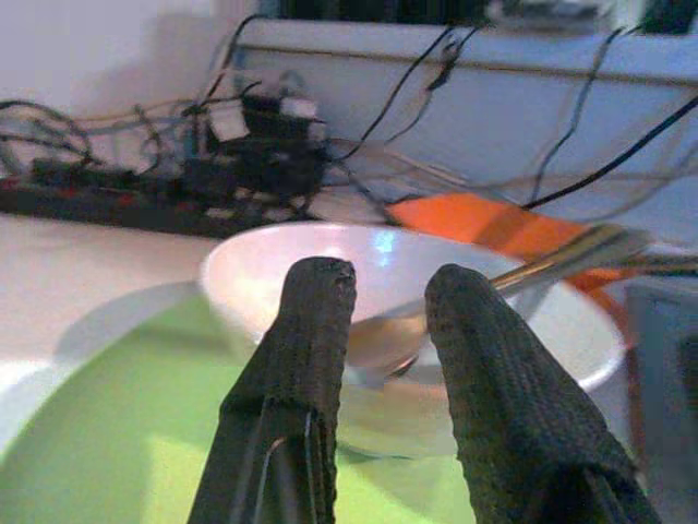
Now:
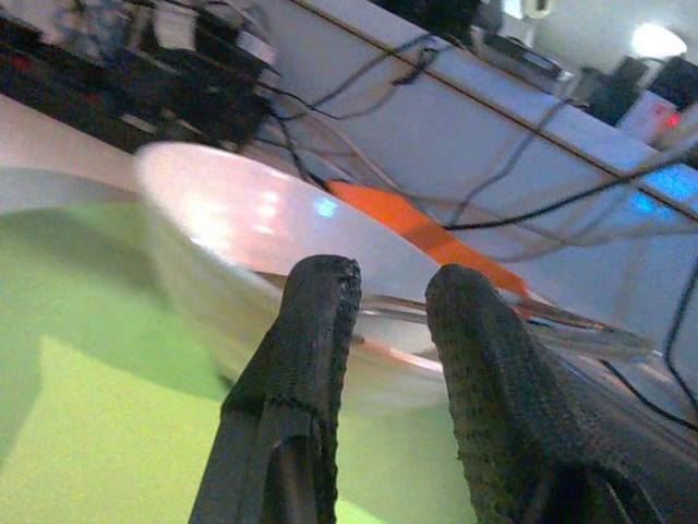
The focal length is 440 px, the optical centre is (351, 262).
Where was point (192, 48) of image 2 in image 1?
[246, 132]
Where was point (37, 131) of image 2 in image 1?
[149, 249]
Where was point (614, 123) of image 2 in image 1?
[685, 29]
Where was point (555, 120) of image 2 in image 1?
[609, 57]
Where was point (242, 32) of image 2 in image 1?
[282, 100]
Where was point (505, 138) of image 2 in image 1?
[562, 95]
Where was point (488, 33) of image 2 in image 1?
[507, 3]
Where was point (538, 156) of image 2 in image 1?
[604, 100]
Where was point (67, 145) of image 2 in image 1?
[172, 252]
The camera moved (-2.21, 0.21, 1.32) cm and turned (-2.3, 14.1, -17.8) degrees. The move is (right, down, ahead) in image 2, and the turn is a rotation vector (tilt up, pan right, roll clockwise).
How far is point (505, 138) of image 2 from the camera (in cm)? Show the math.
Match in image 1: (562, 95)
Lens distortion: small
Corrected for the turn = (562, 95) rotated by (2.3, -14.1, 17.8) degrees = (483, 142)
Disparity in x = 483 - 505 = -22 px
Pixels from centre = 483 - 351 = 132 px
Depth = (focal length * move right - pixels from centre * move ahead) / disparity = (440 * (-2.21) - 132 * 1.32) / (-22) = (-972.4 - 174.24) / (-22) = -1146.64 / (-22) = 52.1 cm
